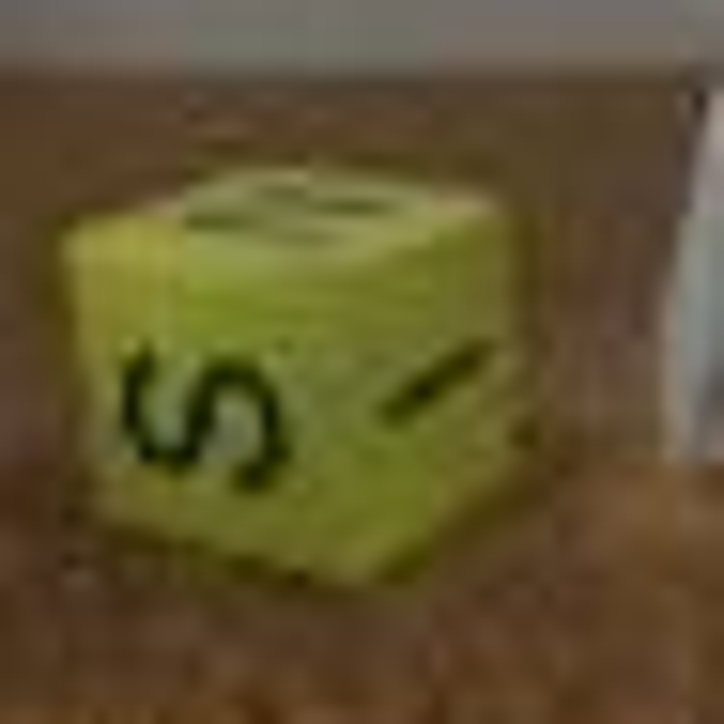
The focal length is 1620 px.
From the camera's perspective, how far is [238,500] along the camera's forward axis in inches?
6.73

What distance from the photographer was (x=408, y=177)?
1.046 ft

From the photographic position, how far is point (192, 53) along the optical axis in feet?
1.458

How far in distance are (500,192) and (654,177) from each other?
0.103ft

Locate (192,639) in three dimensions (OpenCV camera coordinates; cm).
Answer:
(-1.7, 2.7, 15.8)

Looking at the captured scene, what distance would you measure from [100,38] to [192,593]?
30.9 cm

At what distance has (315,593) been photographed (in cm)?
16.6

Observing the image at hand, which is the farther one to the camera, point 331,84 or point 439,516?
point 331,84

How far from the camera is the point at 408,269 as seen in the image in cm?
16.6

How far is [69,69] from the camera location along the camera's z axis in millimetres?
425

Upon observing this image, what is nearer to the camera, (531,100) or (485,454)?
(485,454)

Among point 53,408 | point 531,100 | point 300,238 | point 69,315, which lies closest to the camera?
point 300,238

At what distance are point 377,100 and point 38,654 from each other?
246 millimetres

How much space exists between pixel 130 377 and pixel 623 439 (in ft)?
0.207

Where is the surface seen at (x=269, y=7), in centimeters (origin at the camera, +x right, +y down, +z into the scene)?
(-2.5, -9.5, 43.6)

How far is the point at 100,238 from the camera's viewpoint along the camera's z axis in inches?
6.76

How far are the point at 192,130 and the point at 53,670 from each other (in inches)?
8.77

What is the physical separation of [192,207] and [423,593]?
5.0cm

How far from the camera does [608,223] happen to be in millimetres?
287

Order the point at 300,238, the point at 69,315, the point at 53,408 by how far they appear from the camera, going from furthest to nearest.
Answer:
the point at 69,315 > the point at 53,408 > the point at 300,238

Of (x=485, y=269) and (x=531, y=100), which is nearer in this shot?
(x=485, y=269)

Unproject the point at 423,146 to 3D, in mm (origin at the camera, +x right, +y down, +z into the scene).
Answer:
(13, -45, 341)

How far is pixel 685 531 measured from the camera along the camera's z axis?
17.7 centimetres
